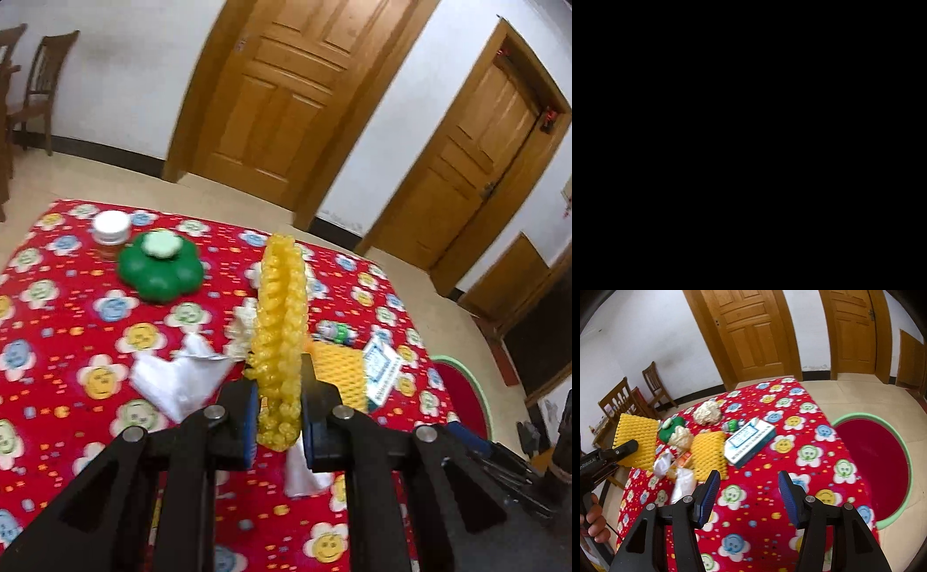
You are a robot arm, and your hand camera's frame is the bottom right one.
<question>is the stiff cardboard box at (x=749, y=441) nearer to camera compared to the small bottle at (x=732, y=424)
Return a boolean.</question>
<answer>True</answer>
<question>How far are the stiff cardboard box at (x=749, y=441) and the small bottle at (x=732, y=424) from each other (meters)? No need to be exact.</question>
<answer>approx 0.07 m</answer>
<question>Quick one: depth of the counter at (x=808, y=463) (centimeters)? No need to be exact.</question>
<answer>17 cm from the camera.</answer>
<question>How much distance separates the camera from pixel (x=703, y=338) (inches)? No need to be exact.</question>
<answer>The camera is 45 in from pixel (x=703, y=338).</answer>
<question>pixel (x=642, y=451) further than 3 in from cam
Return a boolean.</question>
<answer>True</answer>
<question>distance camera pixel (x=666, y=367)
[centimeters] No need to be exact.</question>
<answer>Estimated at 147 cm.</answer>
